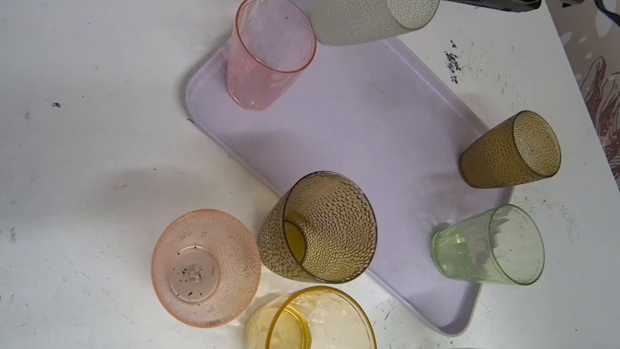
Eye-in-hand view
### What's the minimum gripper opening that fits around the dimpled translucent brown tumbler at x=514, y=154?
About 6.5 centimeters.

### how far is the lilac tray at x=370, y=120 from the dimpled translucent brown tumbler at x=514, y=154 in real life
About 15.2 centimeters.

